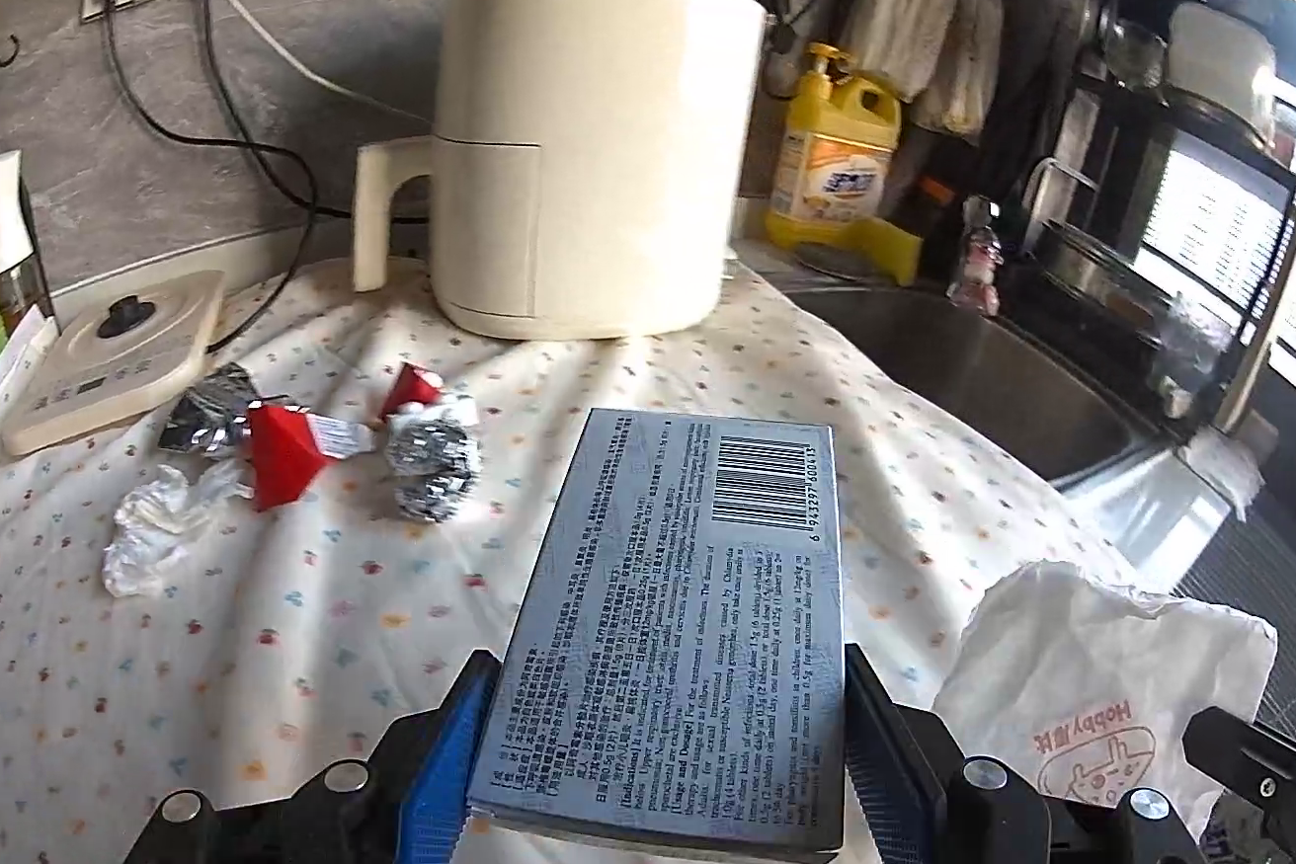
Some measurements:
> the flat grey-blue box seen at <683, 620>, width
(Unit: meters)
0.062 meters
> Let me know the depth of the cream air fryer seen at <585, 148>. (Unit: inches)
11.7 inches
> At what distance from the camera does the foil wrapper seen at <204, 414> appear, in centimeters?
25.6 centimeters
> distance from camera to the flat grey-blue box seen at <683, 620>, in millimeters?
112 millimeters
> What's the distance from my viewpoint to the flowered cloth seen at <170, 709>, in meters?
0.160 meters
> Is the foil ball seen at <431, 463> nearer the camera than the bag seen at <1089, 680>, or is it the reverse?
the bag
